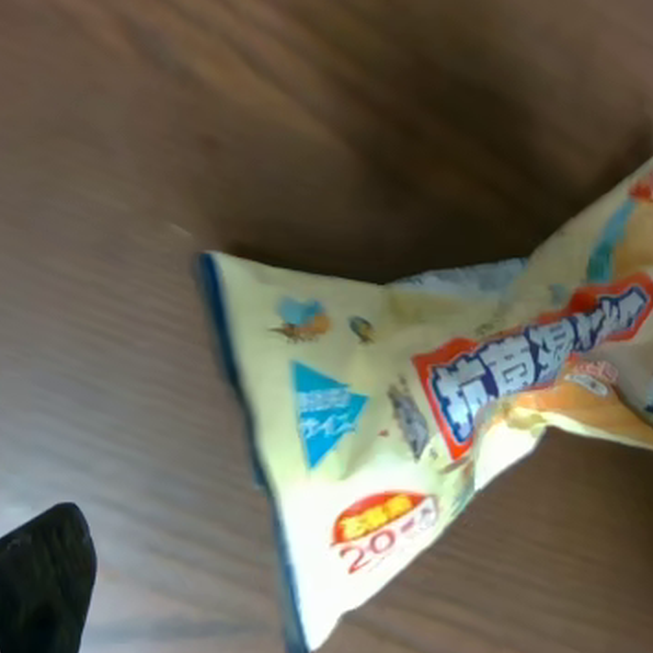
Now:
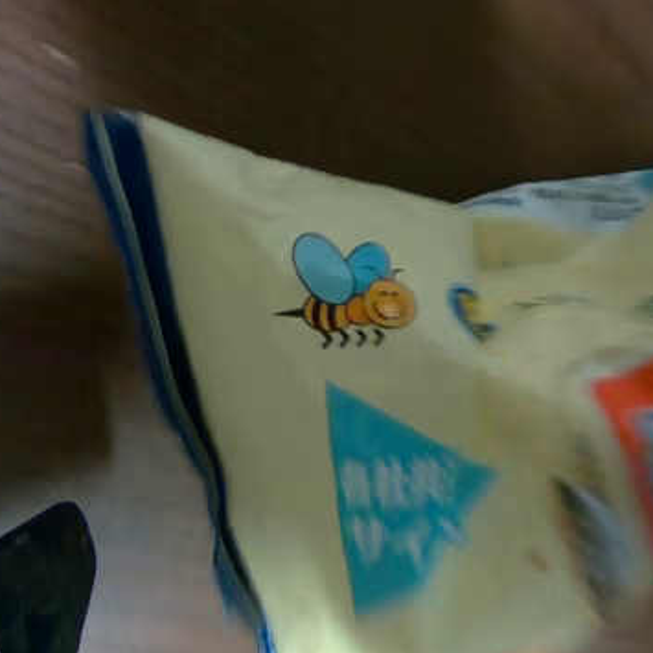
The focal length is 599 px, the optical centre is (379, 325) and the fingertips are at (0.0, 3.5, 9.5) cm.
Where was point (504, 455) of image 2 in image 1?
[372, 389]
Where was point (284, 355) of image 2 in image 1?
[272, 348]
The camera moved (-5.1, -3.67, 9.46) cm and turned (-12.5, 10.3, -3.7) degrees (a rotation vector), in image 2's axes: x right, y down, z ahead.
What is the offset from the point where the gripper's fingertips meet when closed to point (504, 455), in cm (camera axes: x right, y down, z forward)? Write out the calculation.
In image 1: (372, 389)
Lens distortion: small
With the camera's turn undone = (372, 389) rotated by (12.5, -10.3, 3.7) degrees = (263, 253)
Shift in x = 263 − 504 = -241 px
Pixels from centre = 263 − 379 = -116 px
Depth = (focal length × move right − pixels from centre × move ahead) ÷ shift = (599 × (-5.1) − (-116) × 9.46) ÷ (-241) = (-3054.9 − (-1097.36)) ÷ (-241) = -1957.54 ÷ (-241) = 8.1 cm
Right of the camera = (x − centre x) × depth ÷ focal length = (504 − 379) × 8.1 ÷ 599 = 1.7 cm
Down from the camera = (y − centre y) × depth ÷ focal length = (455 − 325) × 8.1 ÷ 599 = 1.8 cm
Offset = (right, down, depth) − fingertips = (1.7, 1.8, 8.1) − (0.0, 3.5, 9.5) = (1.7, -1.7, -1.4) cm
If I closed now, would that point be between the fingertips? no
